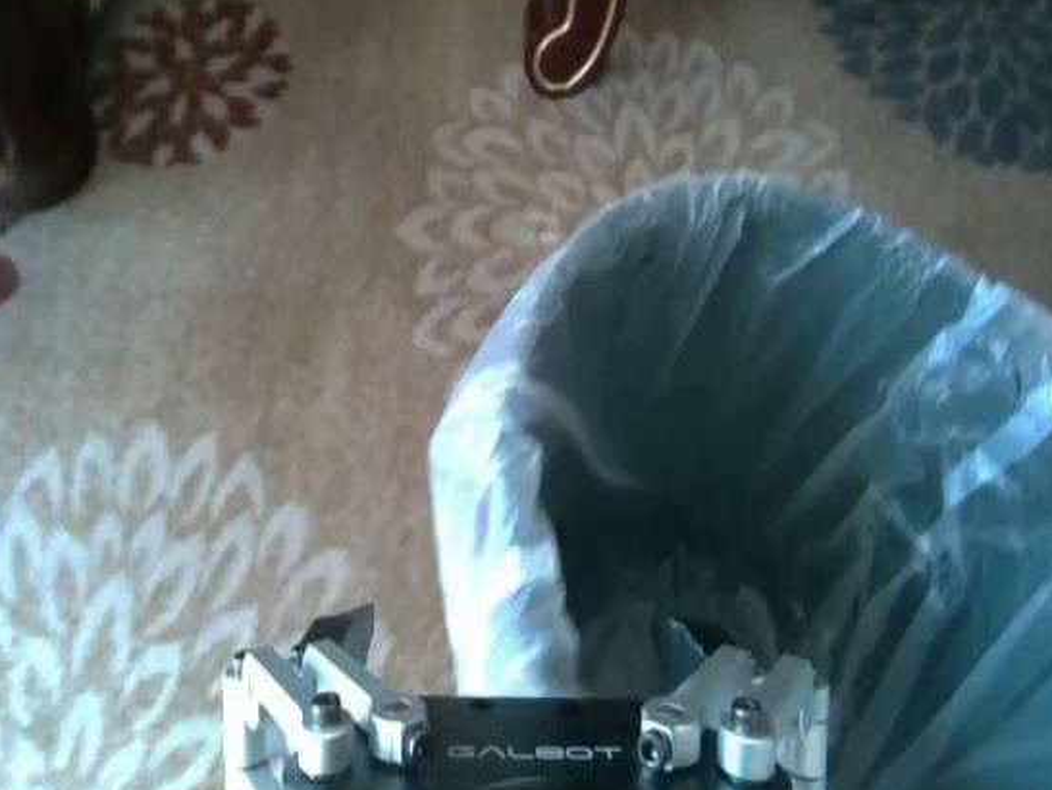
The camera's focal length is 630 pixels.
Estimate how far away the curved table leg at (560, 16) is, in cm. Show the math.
Real size ≈ 9.7 cm
Endpoints: (526, 10), (616, 28)
Size in pixels = √((616 − 526)² + (28 − 10)²) = 92 px
Distance from the camera = focal length × real size / size in pixels = 630 × 9.7 / 92 = 66.4 cm
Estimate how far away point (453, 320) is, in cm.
57.0
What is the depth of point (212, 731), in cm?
44.0
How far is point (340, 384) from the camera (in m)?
0.547
